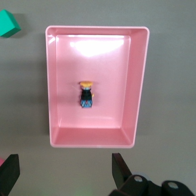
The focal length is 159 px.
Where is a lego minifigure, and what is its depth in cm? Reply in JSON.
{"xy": [86, 94], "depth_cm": 48.3}
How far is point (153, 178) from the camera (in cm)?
60.5
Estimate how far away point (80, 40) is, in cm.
45.8
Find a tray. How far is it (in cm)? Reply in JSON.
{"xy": [91, 141], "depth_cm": 47.6}
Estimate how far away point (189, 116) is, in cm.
52.6
